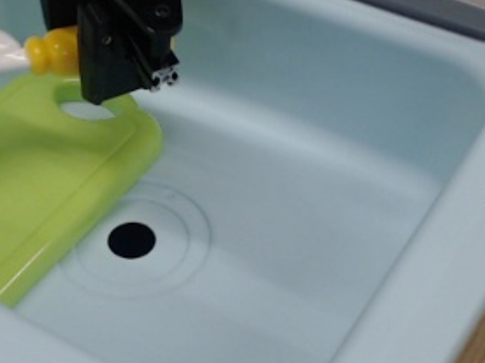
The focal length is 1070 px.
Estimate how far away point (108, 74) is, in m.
0.36
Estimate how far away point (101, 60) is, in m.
0.35
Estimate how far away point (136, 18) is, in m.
0.32
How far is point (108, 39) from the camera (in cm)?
34.1
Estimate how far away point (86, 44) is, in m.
0.35
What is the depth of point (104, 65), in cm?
35.1
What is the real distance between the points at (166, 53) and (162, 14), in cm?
1.5
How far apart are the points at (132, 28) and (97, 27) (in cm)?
1.1
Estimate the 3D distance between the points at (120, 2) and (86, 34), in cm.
1.8
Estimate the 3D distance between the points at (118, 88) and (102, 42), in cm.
4.1
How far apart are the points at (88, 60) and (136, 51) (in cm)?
2.5
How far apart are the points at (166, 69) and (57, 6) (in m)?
0.08
